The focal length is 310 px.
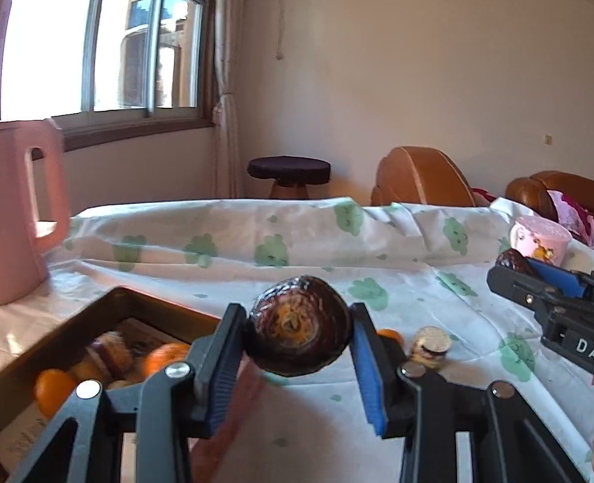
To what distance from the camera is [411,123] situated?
87.64 inches

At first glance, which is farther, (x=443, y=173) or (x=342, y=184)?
(x=342, y=184)

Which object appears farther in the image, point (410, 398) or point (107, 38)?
point (107, 38)

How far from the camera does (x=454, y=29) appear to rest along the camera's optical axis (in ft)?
6.039

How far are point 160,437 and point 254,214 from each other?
0.375 metres

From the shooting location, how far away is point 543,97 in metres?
1.854

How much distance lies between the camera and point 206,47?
1920mm

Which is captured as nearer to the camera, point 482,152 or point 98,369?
point 98,369

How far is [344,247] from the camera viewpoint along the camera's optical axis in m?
0.410

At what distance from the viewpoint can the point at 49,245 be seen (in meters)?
0.298

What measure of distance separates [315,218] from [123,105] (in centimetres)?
153.7

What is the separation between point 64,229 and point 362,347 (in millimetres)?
380

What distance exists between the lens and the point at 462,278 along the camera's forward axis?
0.382 metres

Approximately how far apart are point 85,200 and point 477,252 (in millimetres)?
1423

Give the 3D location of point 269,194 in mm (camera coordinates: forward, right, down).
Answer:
(2375, -214, -364)

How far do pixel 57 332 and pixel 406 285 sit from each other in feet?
1.225

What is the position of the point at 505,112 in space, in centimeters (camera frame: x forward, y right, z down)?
(200.1, 177.6, -108.5)

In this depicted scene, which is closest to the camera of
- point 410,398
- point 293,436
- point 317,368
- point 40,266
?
point 410,398

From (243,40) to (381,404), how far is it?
2805 mm

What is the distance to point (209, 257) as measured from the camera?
1.199 ft

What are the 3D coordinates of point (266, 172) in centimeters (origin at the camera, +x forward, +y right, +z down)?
(206.9, -20.9, -47.2)

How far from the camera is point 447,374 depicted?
0.224 meters

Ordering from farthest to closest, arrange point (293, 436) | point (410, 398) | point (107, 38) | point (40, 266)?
point (107, 38) > point (40, 266) > point (293, 436) > point (410, 398)
